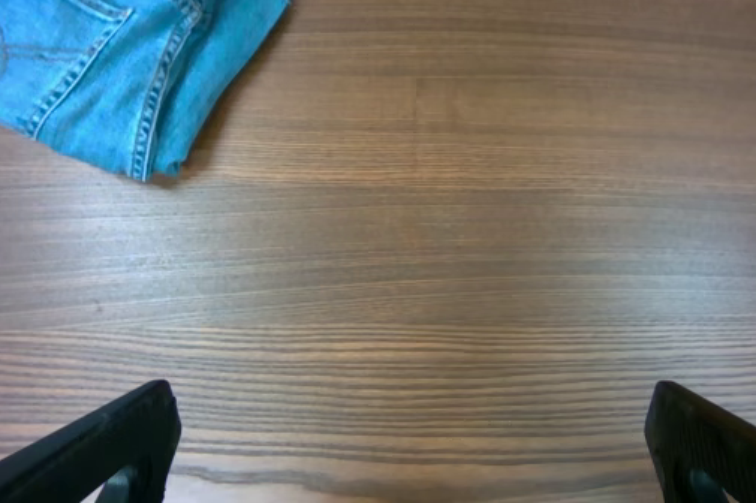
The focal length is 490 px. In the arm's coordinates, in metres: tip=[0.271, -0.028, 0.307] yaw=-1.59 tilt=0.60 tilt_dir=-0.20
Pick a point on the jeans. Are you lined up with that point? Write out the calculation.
Jeans: pixel (95, 53)
Spot straight below the gripper: (368, 325)
Gap right in the image ≈ -0.200 m
Gap up in the image ≈ 0.190 m
Image right, in the arm's axes = (cos(yaw), sin(yaw)) = (cos(-1.59), sin(-1.59)) = (-0.019, -1.000)
Image up, in the arm's axes = (-sin(yaw), cos(yaw)) = (1.000, -0.019)
Move = gap right · image right + gap up · image up = -0.200 · (-0.019, -1.000) + 0.190 · (1.000, -0.019) = (0.194, 0.196) m
New position = tip + move = (0.271, -0.028) + (0.194, 0.196) = (0.465, 0.168) m
Length of the move = √(0.194² + 0.196²) = 0.276 m
Lined up (within 0.02 m)? 0.276 ≥ 0.02, so no
